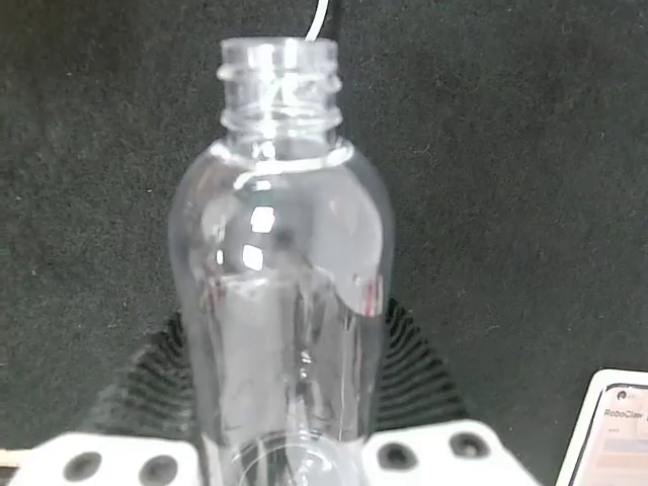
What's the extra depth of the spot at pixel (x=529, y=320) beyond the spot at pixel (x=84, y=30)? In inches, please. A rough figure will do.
By about 2 in.

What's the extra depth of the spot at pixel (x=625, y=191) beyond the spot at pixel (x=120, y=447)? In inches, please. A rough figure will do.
By about 5 in.

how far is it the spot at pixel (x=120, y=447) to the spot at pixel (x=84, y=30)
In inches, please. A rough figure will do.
~6 in

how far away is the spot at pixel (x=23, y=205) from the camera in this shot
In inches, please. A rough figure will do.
Around 6 in.

